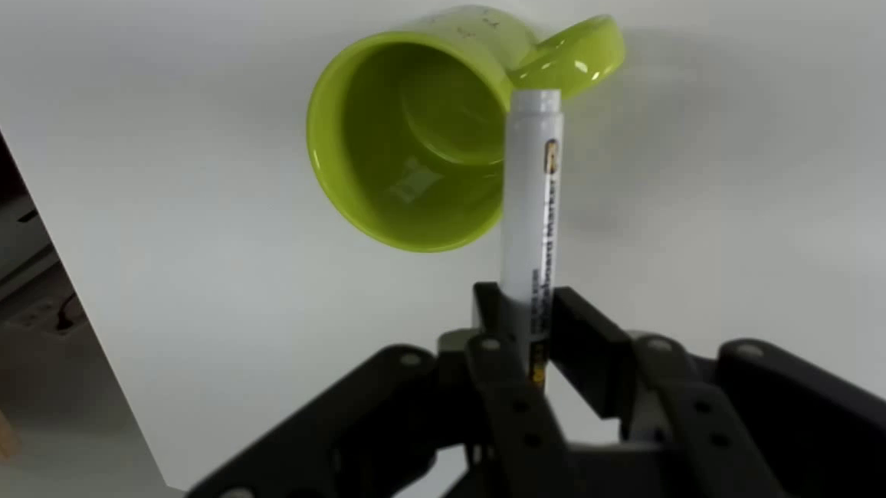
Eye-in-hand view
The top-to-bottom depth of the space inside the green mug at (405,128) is 9.0 centimeters.
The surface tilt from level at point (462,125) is 3°.
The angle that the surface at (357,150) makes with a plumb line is 1°.
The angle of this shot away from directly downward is 34°.
